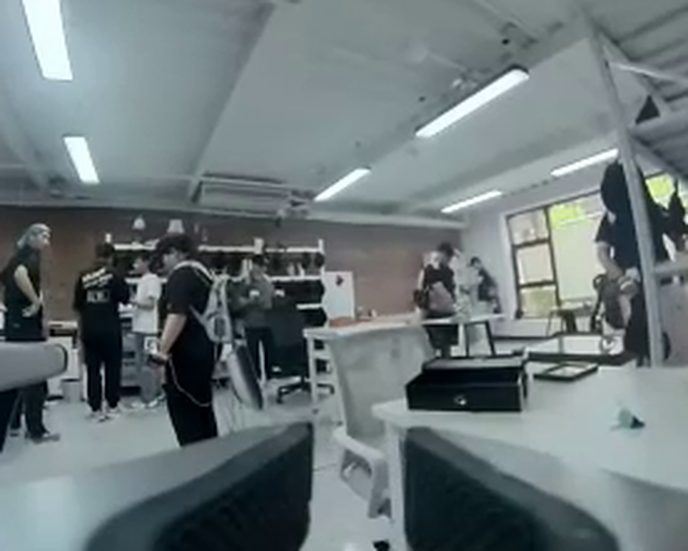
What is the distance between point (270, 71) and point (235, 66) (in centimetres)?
30.4

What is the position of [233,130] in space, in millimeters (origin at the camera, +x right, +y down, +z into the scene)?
(-1231, -1573, 3846)

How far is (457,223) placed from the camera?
534.8 cm

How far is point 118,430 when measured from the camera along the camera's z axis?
3.04 metres

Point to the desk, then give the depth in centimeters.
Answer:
(651, 437), 44.9 centimeters

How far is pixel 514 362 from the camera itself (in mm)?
823

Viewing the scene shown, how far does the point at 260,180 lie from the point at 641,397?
5049mm

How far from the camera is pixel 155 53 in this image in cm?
243.3

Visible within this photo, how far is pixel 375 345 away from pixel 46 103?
3707mm

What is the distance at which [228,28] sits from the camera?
2.28 m

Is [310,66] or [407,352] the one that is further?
[310,66]

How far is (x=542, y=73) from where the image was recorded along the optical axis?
2.95 metres

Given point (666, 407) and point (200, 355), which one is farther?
point (200, 355)

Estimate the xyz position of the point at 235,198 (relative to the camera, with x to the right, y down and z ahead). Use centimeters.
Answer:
(-153.8, -107.7, 511.1)

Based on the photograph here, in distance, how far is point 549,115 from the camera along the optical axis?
3779 mm

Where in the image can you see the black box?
(467, 385)

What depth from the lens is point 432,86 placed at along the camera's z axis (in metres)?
3.21

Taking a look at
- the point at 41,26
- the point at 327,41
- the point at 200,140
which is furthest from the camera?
the point at 200,140

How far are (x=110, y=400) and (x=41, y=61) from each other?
10.247ft
